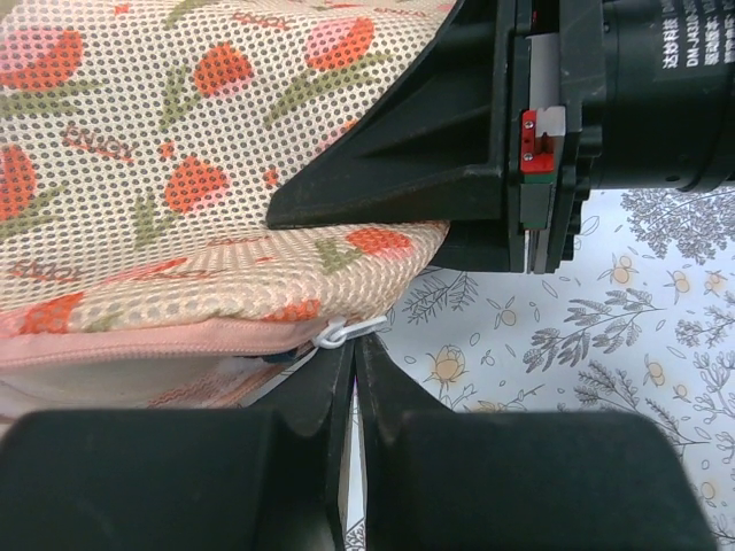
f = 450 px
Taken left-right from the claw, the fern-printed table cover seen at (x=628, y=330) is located 16.5 centimetres right.
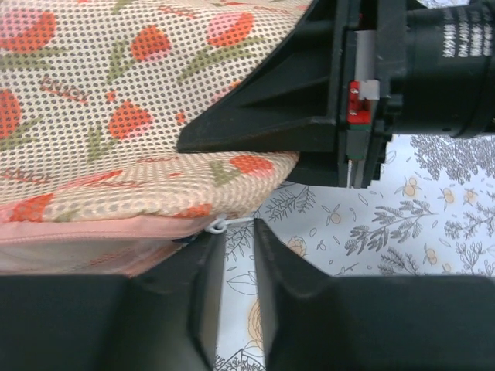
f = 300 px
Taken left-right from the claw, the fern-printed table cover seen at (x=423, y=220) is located 17.1 centimetres right.
